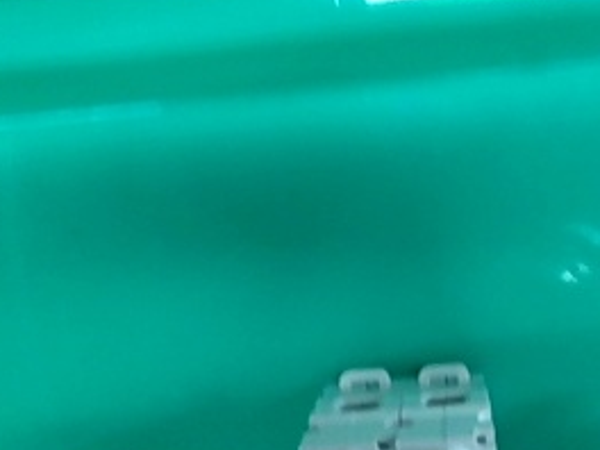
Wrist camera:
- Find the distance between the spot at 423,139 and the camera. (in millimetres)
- 192 millimetres
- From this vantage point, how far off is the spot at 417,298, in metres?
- 0.198 metres
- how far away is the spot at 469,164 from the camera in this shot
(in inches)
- 7.5 inches
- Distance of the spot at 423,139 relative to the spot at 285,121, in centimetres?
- 3.1 centimetres
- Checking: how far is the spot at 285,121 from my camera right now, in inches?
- 7.7 inches
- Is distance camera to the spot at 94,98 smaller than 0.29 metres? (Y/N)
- Y
